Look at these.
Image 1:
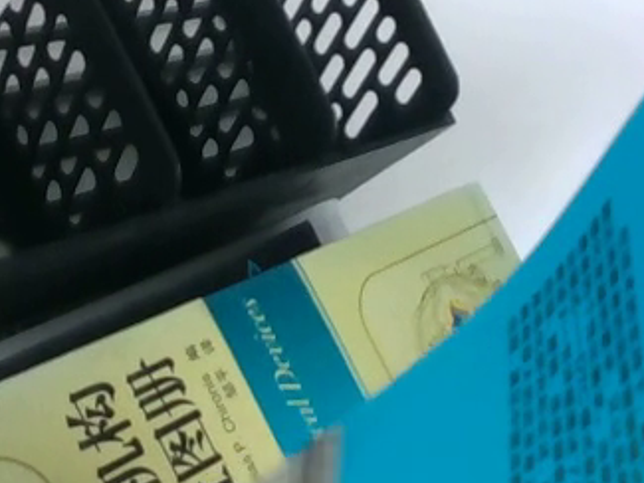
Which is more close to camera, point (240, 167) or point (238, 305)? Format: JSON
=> {"answer": "point (238, 305)"}
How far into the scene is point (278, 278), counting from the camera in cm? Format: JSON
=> {"answer_cm": 41.5}
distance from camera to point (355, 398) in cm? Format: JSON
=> {"answer_cm": 41.2}
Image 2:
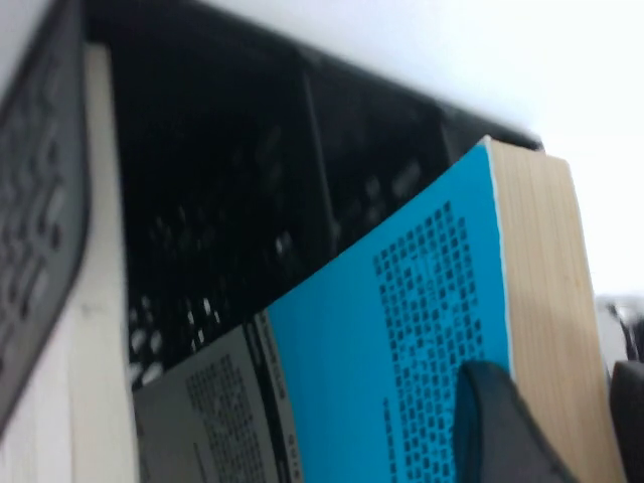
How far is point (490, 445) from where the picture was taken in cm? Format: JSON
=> {"answer_cm": 8.0}
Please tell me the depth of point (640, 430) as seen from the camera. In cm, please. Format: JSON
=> {"answer_cm": 10.2}
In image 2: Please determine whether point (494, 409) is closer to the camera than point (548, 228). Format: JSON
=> {"answer": true}
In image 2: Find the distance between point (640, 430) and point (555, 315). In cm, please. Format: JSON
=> {"answer_cm": 2.4}
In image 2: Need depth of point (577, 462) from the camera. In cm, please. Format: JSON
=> {"answer_cm": 10.2}
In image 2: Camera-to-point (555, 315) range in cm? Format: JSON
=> {"answer_cm": 11.5}
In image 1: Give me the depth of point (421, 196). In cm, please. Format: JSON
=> {"answer_cm": 64.4}
